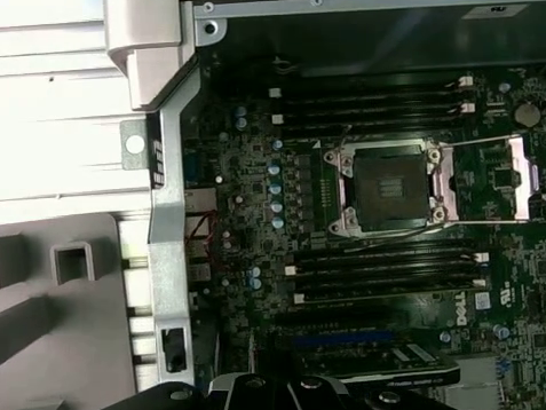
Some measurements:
From where the camera sits, does pixel (318, 32) lie nearer than pixel (109, 367)? (yes/no) yes
depth of pixel (14, 275) 0.337 meters
Quick one: pixel (190, 70) or pixel (279, 286), which is farther out from the camera? pixel (279, 286)
In terms of distance to the camera, which is greater: pixel (343, 328) or pixel (235, 389)? pixel (343, 328)
